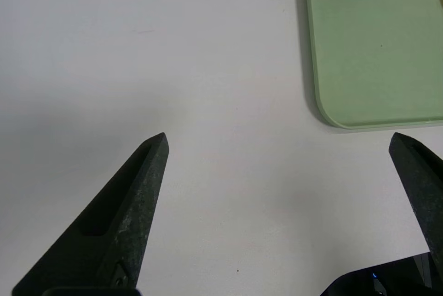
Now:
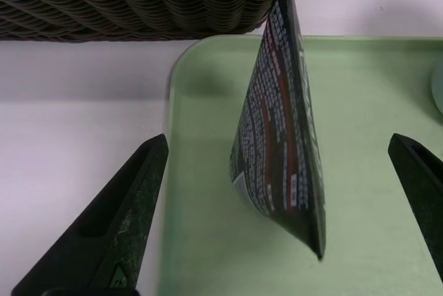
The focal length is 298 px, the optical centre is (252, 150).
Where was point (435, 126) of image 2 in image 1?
out of view
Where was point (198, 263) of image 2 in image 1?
[321, 15]
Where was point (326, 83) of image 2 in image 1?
out of view
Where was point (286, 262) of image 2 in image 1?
[366, 16]
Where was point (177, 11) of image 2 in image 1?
out of view
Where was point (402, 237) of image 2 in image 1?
[419, 7]
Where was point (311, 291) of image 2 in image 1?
[379, 32]
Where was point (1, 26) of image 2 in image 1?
out of view
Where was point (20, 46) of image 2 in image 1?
out of view
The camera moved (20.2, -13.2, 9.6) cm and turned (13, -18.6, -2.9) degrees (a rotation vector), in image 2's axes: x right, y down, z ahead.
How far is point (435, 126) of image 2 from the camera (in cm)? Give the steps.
In image 1: out of view, so can't triangulate
Depth by eye: about 20.0 cm
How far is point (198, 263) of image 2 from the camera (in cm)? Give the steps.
In image 1: (321, 15)
Lens distortion: small
Without the rotation = (321, 15) rotated by (-13, 18.6, 2.9) degrees = (431, 84)
Parallax in x = 431 - 198 = 233 px
Pixels from centre = 431 - 252 = 179 px
Depth = (focal length * move right - pixels from centre * move ahead) / parallax = (298 * 20.2 - 179 * 9.6) / 233 = (6019.6 - 1718.4) / 233 = 4301.2 / 233 = 18.5 cm
